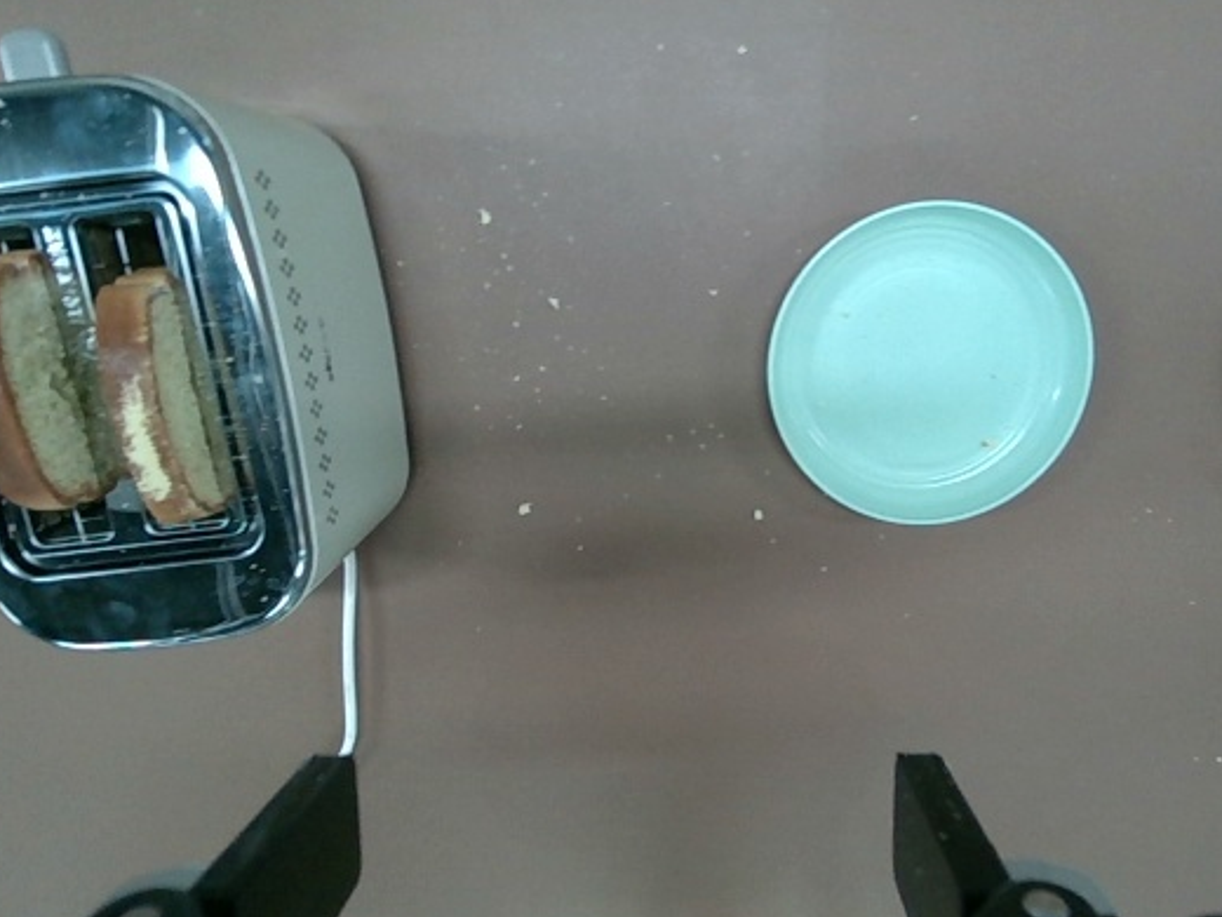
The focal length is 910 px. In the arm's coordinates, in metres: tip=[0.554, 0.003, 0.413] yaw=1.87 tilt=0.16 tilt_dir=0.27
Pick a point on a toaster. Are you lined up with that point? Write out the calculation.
Toaster: pixel (118, 177)
Spot straight below the gripper: (672, 364)
Gap right in the image ≈ -0.220 m
Gap up in the image ≈ 0.115 m
Image right, in the arm's axes = (cos(yaw), sin(yaw)) = (cos(1.87), sin(1.87)) = (-0.295, 0.956)
Image up, in the arm's axes = (-sin(yaw), cos(yaw)) = (-0.956, -0.295)
Move = gap right × image right + gap up × image up = -0.220 × (-0.295, 0.956) + 0.115 × (-0.956, -0.295) = (-0.045, -0.244) m
New position = tip + move = (0.554, 0.003) + (-0.045, -0.244) = (0.509, -0.241) m
Distance to move = √((-0.045)² + (-0.244)²) = 0.248 m
Lined up (within 0.02 m)? 0.248 ≥ 0.02, so no
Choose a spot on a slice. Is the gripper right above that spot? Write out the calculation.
Slice: pixel (153, 372)
Spot straight below the gripper: (672, 364)
Gap right in the image ≈ -0.195 m
Gap up in the image ≈ 0.041 m
Image right, in the arm's axes = (cos(yaw), sin(yaw)) = (cos(1.87), sin(1.87)) = (-0.295, 0.956)
Image up, in the arm's axes = (-sin(yaw), cos(yaw)) = (-0.956, -0.295)
Move = gap right × image right + gap up × image up = -0.195 × (-0.295, 0.956) + 0.041 × (-0.956, -0.295) = (0.018, -0.199) m
New position = tip + move = (0.554, 0.003) + (0.018, -0.199) = (0.572, -0.196) m
Distance to move = √(0.018² + (-0.199)²) = 0.200 m
Lined up (within 0.02 m)? 0.200 ≥ 0.02, so no
